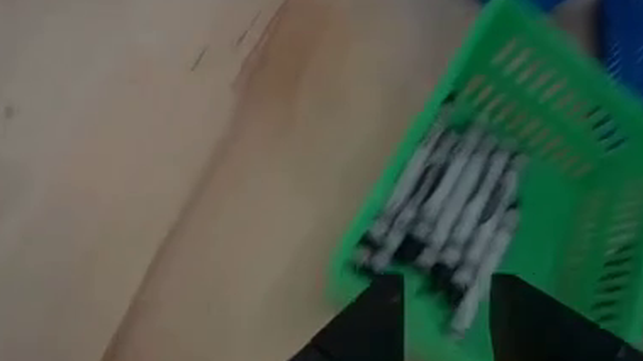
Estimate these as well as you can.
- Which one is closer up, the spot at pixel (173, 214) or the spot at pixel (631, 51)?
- The spot at pixel (173, 214)
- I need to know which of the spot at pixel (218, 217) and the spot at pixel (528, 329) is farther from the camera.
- The spot at pixel (218, 217)
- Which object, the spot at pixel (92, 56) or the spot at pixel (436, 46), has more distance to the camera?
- The spot at pixel (436, 46)
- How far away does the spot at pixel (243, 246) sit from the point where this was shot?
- 0.211 meters
